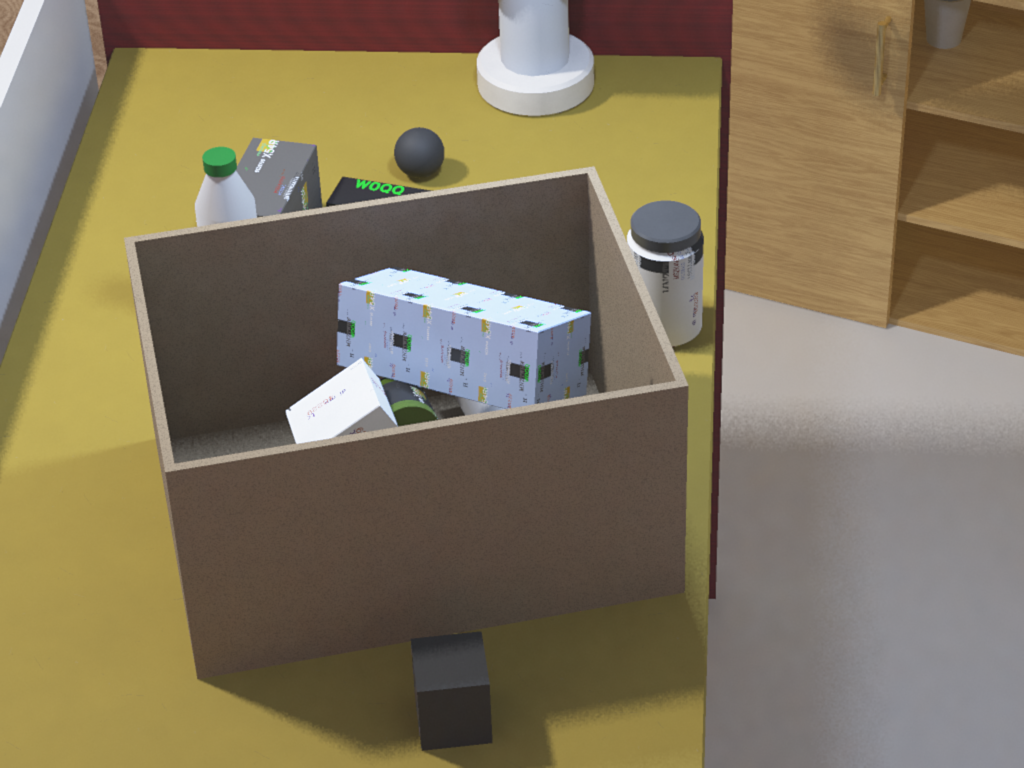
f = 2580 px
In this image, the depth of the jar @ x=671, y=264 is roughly 2.28 m.
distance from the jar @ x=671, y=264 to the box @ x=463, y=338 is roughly 0.32 m
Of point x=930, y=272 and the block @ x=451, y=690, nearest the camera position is the block @ x=451, y=690.
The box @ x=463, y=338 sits 2.02 m from the camera.
